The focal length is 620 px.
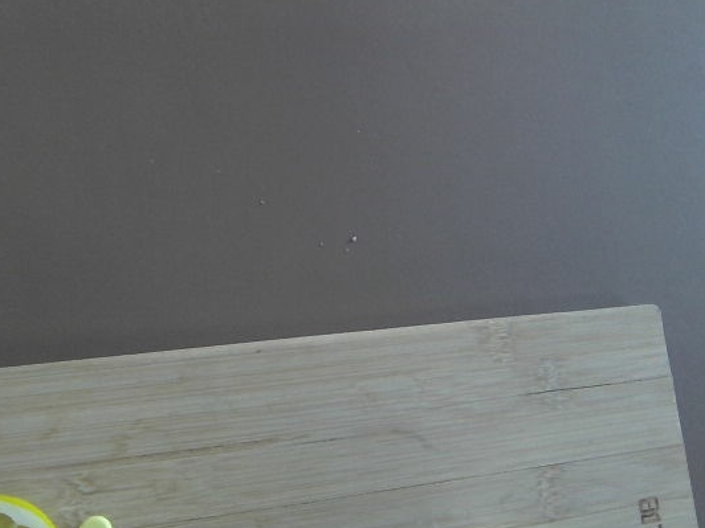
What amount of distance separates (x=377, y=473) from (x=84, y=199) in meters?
0.166

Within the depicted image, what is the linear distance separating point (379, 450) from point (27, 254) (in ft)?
0.539

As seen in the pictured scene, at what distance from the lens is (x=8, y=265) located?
0.798 ft

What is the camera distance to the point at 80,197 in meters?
0.254

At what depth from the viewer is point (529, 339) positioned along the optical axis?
0.277 metres

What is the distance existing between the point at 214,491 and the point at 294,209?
122 millimetres

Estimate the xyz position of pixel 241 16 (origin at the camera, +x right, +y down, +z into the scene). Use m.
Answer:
(-0.052, -0.116, 0.284)

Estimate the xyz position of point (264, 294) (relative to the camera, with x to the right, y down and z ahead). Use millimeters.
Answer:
(-38, 13, 267)

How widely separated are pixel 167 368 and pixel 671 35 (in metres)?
0.317

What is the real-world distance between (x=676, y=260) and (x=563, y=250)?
6.4 cm

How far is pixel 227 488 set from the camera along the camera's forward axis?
0.236 metres

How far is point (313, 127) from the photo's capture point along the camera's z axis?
0.285 m

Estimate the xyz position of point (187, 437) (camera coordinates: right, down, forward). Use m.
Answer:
(-0.063, 0.067, 0.235)

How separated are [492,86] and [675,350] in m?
0.160

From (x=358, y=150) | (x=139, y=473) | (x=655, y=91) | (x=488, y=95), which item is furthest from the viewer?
(x=655, y=91)

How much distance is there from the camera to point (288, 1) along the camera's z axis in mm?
291

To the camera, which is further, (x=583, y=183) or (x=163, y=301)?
(x=583, y=183)

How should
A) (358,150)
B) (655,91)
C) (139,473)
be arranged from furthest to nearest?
(655,91) → (358,150) → (139,473)

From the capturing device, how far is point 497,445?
0.870 ft

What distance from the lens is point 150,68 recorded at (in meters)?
0.270

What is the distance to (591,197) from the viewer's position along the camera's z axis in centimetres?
31.5

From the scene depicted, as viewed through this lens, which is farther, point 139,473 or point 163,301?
point 163,301

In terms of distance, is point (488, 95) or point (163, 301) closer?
point (163, 301)
